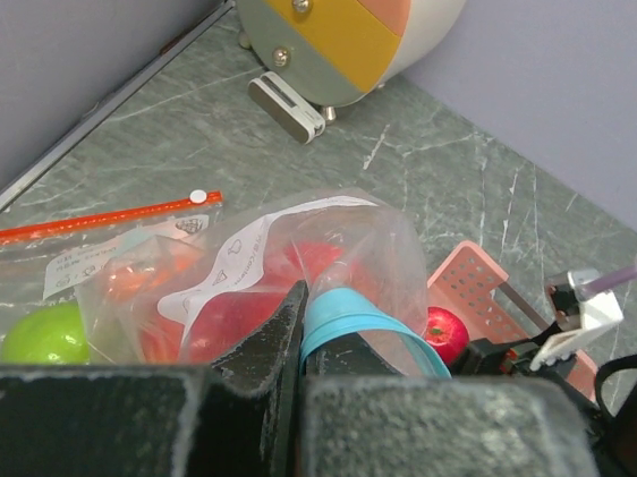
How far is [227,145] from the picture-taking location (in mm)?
525

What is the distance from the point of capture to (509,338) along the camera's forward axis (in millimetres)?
506

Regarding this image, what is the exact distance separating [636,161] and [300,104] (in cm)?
52.3

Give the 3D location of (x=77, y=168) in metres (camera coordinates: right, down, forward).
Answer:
(-0.239, -0.070, 0.446)

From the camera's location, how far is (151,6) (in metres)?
0.50

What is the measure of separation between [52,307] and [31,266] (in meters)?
0.08

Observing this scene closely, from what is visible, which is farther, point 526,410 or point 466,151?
point 466,151

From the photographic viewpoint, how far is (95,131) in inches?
18.56

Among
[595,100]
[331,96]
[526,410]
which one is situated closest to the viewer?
[526,410]

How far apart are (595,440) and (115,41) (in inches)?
22.03

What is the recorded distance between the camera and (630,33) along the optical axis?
54.0 centimetres

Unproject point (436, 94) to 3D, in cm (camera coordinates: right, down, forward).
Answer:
(19.3, -23.4, 71.5)

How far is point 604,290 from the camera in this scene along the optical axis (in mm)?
297

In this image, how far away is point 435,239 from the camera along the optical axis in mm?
575

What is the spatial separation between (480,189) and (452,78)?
0.597 ft

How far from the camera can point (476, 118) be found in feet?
2.36

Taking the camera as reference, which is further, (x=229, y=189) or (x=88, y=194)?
(x=229, y=189)

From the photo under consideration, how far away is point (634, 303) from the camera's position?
66.7cm

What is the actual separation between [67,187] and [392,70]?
0.37 metres

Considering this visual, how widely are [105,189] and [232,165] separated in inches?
5.37

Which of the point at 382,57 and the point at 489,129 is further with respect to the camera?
the point at 489,129

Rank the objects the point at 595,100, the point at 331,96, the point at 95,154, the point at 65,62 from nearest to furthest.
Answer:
the point at 65,62
the point at 95,154
the point at 331,96
the point at 595,100

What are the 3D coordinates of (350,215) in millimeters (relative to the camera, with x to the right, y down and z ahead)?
(14, -10, 195)
